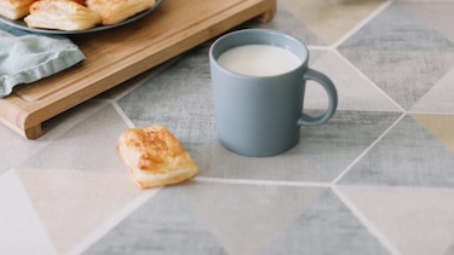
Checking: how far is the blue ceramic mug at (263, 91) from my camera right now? Looks like 41.4 inches.
